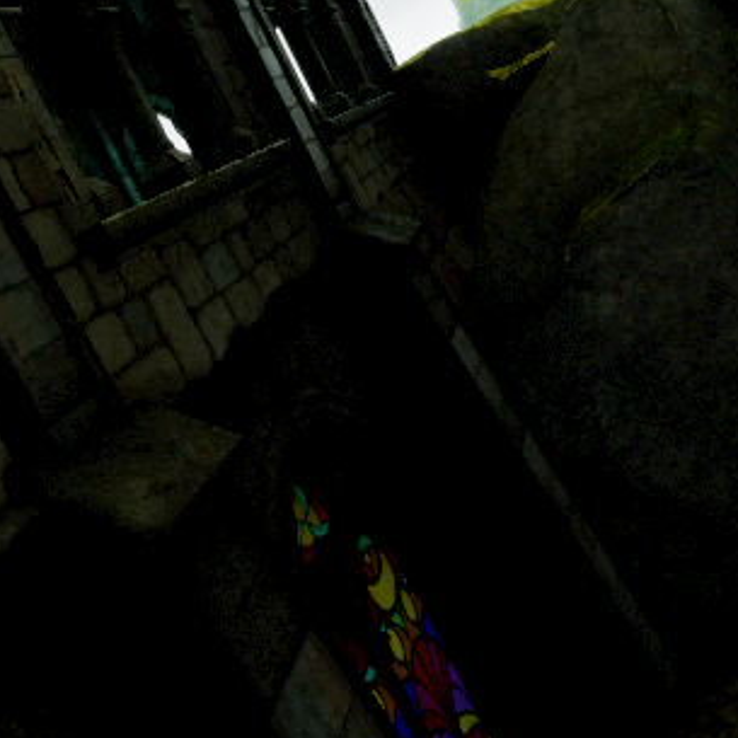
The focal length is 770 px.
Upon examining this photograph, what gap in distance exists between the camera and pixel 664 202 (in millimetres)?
7075

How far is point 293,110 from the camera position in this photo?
20.3 feet

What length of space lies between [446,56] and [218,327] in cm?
600

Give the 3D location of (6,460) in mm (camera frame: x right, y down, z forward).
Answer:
(-1453, 365, 3014)

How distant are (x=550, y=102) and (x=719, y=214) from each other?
197cm

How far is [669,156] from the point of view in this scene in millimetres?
6976

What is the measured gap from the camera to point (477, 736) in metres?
7.28

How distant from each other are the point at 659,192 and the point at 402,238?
8.02ft

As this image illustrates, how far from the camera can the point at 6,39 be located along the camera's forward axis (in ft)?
11.3

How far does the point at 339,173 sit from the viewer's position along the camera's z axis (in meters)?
6.57

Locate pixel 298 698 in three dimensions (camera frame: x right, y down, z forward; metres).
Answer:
(-0.32, 1.35, 3.51)

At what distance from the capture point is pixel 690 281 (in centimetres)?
719

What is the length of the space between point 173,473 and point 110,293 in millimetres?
994

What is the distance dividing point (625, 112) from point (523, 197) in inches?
48.5

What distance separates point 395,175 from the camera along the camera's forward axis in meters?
8.69

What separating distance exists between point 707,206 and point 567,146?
1.48 meters

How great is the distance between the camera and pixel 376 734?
3.89m

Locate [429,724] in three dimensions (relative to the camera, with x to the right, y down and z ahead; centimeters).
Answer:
(56, 373, 926)
